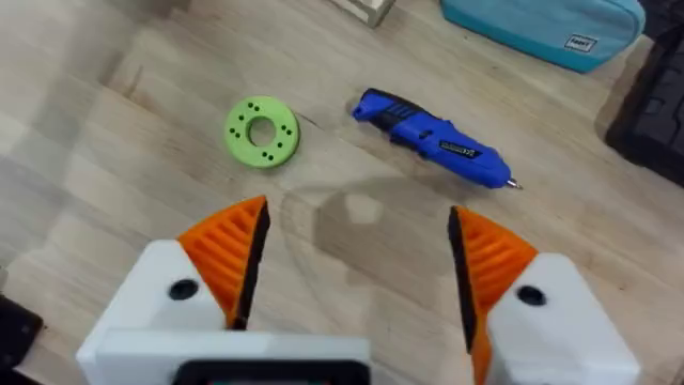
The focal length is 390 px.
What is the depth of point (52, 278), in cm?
49.2
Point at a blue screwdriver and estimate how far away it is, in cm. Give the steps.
Pixel: (423, 133)
Opposite edges: (432, 159), (450, 122)
Apparent size = sqrt((450 - 432)^2 + (159 - 122)^2) = 41 px
Actual size: about 5.0 cm
Depth = focal length * actual size / apparent size = 390 * 5.0 / 41 = 47.6 cm
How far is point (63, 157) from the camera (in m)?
0.492
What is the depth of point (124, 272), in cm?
49.5
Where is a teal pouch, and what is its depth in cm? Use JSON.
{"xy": [573, 32], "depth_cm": 45.6}
